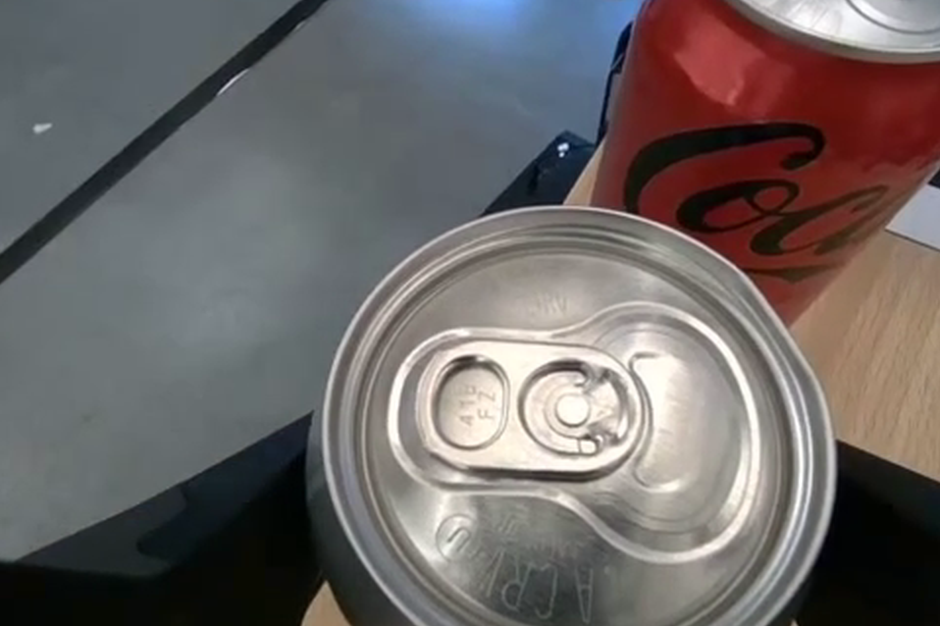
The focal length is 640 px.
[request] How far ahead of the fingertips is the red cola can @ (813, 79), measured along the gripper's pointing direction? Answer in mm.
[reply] 9 millimetres
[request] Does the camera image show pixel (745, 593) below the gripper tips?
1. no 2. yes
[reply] 2
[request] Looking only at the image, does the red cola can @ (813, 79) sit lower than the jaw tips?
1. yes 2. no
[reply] 2
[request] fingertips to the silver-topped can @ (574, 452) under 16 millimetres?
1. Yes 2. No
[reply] 2
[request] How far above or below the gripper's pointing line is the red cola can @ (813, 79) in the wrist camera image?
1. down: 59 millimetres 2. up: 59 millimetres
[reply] 2
